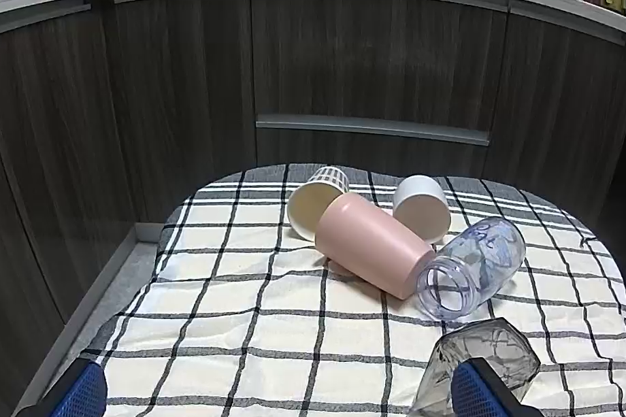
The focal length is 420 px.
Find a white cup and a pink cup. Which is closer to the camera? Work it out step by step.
White cup: pixel (422, 207), depth: about 44.6 cm
Pink cup: pixel (369, 243), depth: about 39.0 cm
Comparison: 39.0 < 44.6
Answer: pink cup
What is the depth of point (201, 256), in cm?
45.8
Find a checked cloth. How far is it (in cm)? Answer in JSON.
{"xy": [256, 393], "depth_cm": 31.2}
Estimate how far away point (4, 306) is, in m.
0.665
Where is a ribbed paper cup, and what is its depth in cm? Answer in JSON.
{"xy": [316, 196], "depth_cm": 45.8}
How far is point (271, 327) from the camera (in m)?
0.372
